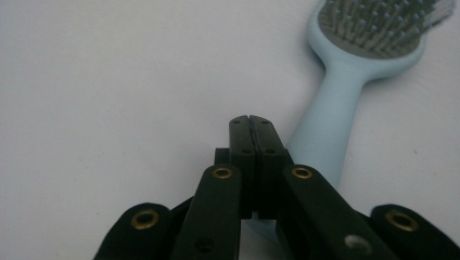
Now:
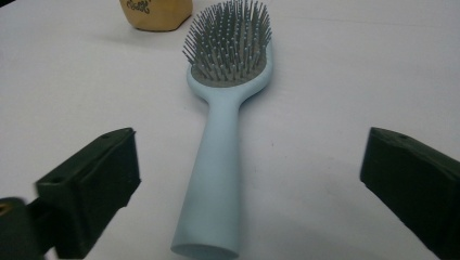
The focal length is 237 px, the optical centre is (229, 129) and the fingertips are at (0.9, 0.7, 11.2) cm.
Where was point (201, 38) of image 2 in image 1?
out of view
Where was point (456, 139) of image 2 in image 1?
out of view
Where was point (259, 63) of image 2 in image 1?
[411, 42]
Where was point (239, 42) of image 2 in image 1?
[396, 5]
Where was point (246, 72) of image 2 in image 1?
[392, 46]
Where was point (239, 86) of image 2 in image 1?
[375, 60]
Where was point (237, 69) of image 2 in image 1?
[379, 37]
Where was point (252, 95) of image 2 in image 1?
[382, 78]
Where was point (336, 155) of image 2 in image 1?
out of view
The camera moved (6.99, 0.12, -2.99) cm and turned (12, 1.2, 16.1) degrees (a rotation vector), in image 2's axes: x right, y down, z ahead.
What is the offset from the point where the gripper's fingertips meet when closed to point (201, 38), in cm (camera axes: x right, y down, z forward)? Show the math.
Match in image 1: out of view, so can't triangulate
Depth ≈ 18.8 cm
Right of the camera = (x - centre x) · depth / focal length = (201 - 229) · 18.8 / 237 = -2.2 cm
Down from the camera = (y - centre y) · depth / focal length = (38 - 129) · 18.8 / 237 = -7.2 cm
From the fingertips = (right, down, depth) - fingertips = (-2.2, -7.2, 18.8) - (0.9, 0.7, 11.2) = (-3.1, -7.9, 7.6) cm
Would closing now pinch that exact spot? no
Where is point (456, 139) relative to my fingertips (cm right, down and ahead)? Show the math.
Match in image 1: out of view, so can't triangulate
Depth ≈ 13.9 cm
Right of the camera = (x - centre x) · depth / focal length = (456 - 229) · 13.9 / 237 = 13.3 cm
Down from the camera = (y - centre y) · depth / focal length = (139 - 129) · 13.9 / 237 = 0.6 cm
From the fingertips = (right, down, depth) - fingertips = (13.3, 0.6, 13.9) - (0.9, 0.7, 11.2) = (12.4, -0.1, 2.7) cm
Would closing now pinch that exact spot? no
